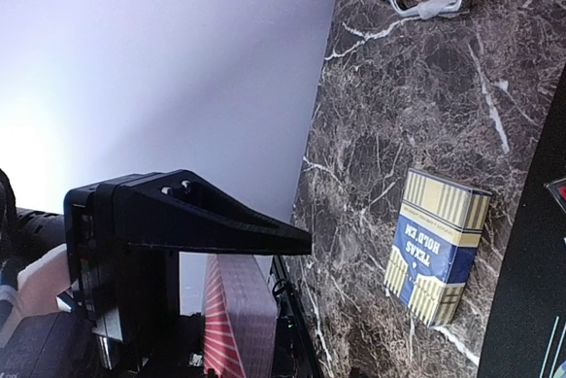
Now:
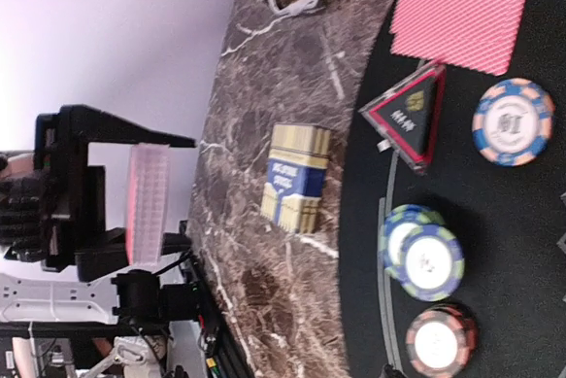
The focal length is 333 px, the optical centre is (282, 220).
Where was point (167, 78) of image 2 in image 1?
[262, 84]
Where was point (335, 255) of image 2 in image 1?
[475, 361]
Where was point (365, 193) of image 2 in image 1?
[533, 302]
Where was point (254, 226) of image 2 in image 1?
[369, 283]
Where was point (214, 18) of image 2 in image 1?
[313, 16]
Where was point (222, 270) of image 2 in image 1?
[324, 315]
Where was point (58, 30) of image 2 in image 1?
[133, 34]
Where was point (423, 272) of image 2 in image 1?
out of view
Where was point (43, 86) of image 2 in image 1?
[120, 96]
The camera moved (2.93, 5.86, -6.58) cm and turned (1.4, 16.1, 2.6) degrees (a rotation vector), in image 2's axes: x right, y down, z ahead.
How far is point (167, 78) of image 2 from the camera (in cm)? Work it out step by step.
Same point in image 1: (262, 84)
Lens distortion: too large to triangulate
Depth by eye ≈ 54.4 cm
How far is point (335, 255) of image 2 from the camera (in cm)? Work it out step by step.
Same point in image 1: (475, 361)
Lens distortion: too large to triangulate
Depth by eye ≈ 25.7 cm
